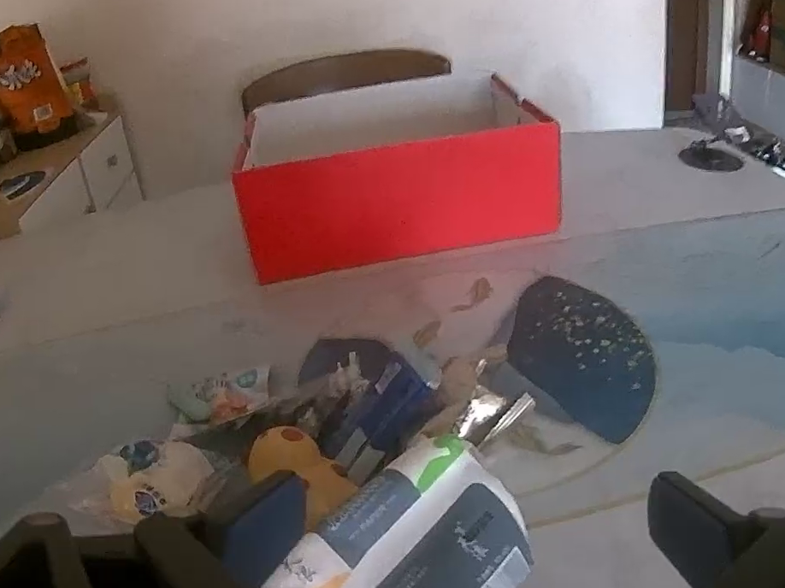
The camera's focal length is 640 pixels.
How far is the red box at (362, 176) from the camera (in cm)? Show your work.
Actual span ≈ 27.7 cm
Endpoints: (237, 199), (560, 142)
Span in the image = √((560 - 237)² + (199 - 142)²) = 328 px
Distance = focal length × actual span / span in the image = 640 × 27.7 / 328 = 54.0 cm
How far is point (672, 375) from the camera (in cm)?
41.4
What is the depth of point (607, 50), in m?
1.406
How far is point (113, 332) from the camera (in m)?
0.497
